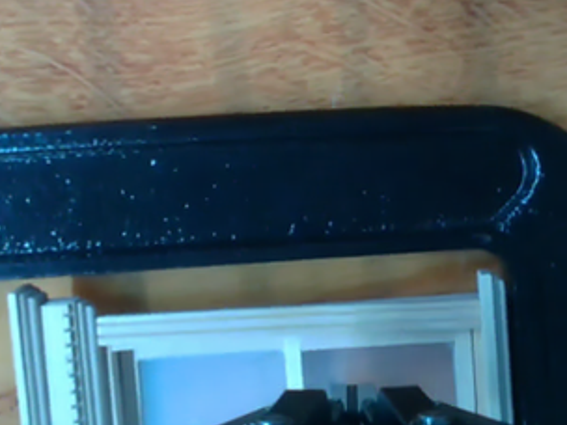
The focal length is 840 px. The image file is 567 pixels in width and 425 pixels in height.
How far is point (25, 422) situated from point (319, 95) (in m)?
0.132

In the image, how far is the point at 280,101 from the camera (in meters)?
0.269

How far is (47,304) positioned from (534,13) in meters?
0.175

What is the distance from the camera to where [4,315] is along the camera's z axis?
0.284 meters

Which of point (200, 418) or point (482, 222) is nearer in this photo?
point (482, 222)

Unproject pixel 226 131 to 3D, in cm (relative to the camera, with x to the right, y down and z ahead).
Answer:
(-1.7, -2.5, 26.1)

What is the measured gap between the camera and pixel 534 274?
0.255m

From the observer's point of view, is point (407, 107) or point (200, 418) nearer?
point (407, 107)

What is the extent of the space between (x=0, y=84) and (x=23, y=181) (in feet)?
0.110

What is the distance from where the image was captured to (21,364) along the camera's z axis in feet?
0.854

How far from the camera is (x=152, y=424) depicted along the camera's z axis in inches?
11.09

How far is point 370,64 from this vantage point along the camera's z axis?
0.266 m

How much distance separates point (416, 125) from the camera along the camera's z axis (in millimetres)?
256

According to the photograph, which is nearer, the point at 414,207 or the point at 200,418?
the point at 414,207

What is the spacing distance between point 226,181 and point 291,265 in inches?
1.42

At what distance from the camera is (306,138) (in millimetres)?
259

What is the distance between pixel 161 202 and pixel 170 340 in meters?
0.044

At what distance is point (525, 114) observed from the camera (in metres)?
0.254

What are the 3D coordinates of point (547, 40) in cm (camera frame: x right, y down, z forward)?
(8.4, -5.5, 26.0)

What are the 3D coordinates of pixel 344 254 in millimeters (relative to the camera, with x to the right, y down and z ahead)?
(19, 13, 260)

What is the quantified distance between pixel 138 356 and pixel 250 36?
107 millimetres
